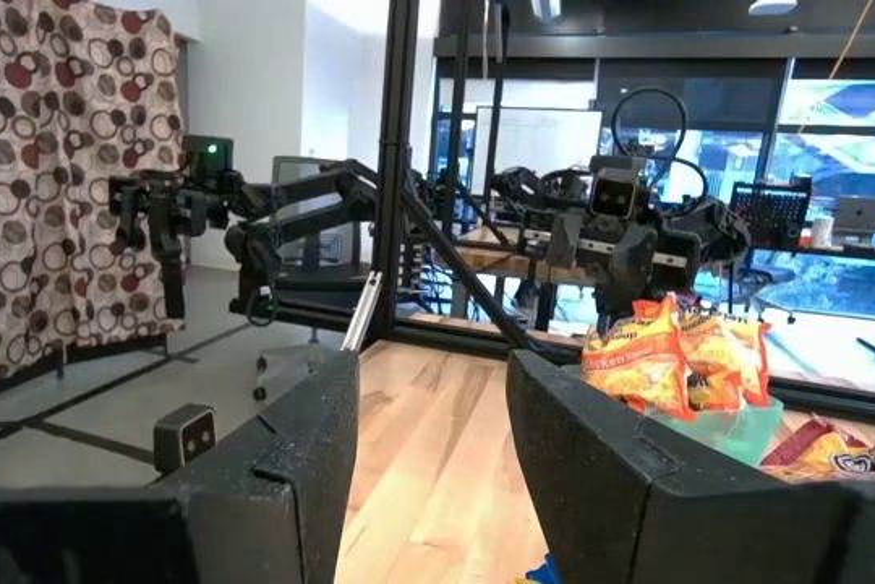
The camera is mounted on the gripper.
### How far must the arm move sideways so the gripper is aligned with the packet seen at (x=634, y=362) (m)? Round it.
My estimate is 0.21m right.

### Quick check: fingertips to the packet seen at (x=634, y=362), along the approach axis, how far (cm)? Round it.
It's 33cm.

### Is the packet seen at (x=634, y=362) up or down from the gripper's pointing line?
You'd move down.

